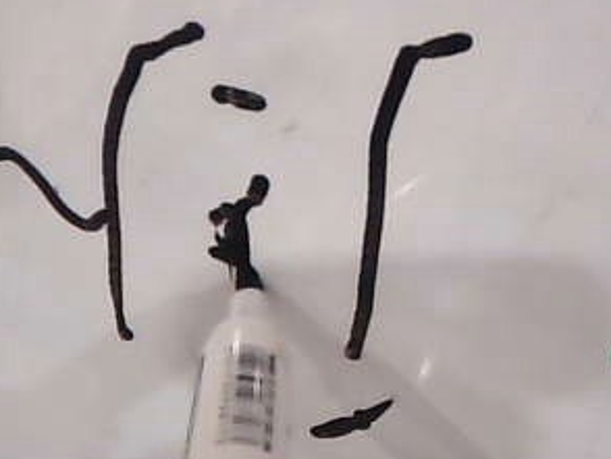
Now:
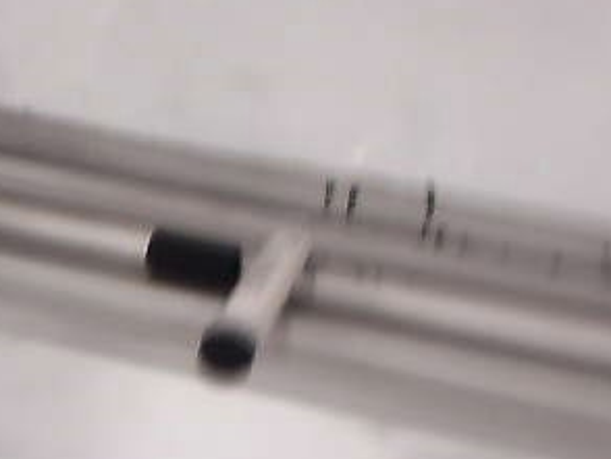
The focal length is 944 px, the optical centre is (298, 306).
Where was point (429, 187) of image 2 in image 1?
out of view
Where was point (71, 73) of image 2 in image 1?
out of view
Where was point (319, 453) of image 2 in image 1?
out of view
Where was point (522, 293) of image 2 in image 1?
out of view
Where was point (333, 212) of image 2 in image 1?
out of view
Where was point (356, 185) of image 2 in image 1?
out of view
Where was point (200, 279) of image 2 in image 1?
out of view
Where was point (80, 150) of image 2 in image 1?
out of view
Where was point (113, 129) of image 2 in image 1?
out of view
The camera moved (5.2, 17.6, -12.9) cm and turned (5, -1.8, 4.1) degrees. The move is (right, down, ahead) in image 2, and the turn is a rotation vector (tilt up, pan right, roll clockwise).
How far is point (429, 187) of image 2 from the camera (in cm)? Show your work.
Match in image 1: out of view, so can't triangulate
Depth by eye: about 33.0 cm
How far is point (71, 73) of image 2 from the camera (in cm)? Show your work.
Match in image 1: out of view, so can't triangulate
Depth by eye: about 34.9 cm
